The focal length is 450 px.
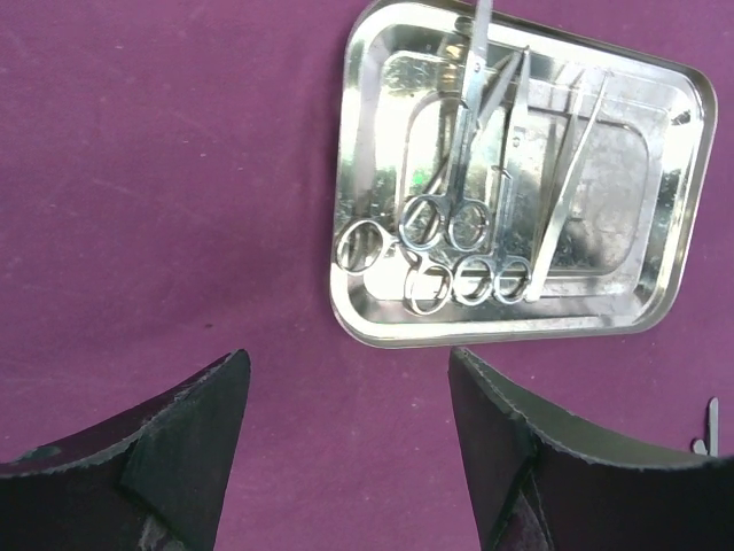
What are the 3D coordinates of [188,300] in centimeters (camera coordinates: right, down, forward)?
(-8.2, 0.9, 19.5)

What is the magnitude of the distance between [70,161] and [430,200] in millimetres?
156

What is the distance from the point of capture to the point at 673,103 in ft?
0.900

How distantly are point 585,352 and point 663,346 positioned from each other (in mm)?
77

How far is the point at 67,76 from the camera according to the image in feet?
0.534

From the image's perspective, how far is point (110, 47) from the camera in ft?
0.544

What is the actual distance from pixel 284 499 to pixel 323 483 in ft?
0.071

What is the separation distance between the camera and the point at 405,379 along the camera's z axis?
244 millimetres

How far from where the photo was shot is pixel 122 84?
0.557 ft

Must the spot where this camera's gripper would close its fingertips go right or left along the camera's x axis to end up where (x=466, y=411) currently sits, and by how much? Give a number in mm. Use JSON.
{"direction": "right", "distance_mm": 34}

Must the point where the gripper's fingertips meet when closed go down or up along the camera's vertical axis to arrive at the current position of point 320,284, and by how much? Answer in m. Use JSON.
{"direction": "up", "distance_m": 0.022}

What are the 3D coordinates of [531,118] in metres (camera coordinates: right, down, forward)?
(0.084, -0.086, 0.239)

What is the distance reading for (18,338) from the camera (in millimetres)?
174

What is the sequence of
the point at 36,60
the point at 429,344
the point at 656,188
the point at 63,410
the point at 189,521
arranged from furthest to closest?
the point at 656,188, the point at 429,344, the point at 63,410, the point at 36,60, the point at 189,521

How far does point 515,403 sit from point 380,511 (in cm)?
19.7

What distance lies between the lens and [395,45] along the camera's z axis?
0.203m

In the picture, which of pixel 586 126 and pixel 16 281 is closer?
pixel 16 281

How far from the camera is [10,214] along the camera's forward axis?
165 millimetres

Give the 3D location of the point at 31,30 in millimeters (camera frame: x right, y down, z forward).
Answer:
(-121, -88, 157)

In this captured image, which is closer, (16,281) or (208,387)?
(208,387)

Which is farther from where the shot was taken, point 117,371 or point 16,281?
point 117,371

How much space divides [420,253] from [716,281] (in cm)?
25.3

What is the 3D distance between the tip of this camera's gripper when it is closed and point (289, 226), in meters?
0.081

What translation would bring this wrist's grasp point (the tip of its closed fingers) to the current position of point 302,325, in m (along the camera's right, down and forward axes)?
(-0.027, -0.002, 0.069)

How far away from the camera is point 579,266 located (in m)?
0.275

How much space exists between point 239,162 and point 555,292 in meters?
0.195

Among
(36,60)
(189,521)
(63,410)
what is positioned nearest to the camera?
(189,521)
